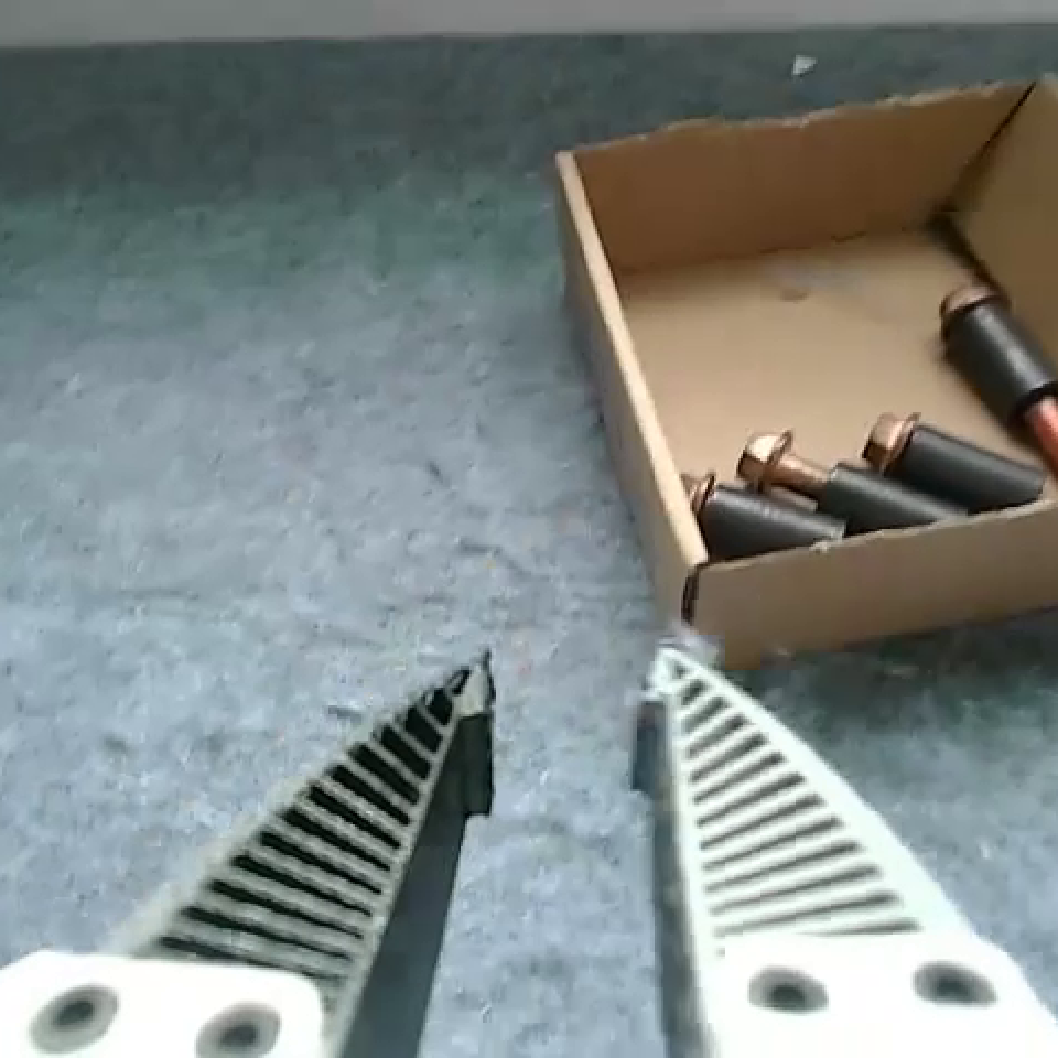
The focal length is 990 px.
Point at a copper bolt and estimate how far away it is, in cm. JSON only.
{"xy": [765, 463], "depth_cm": 25.8}
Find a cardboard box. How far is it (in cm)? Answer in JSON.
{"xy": [761, 270], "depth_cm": 32.1}
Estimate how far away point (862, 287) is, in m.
0.316
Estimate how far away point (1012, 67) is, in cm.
38.9
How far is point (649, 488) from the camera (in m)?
0.232
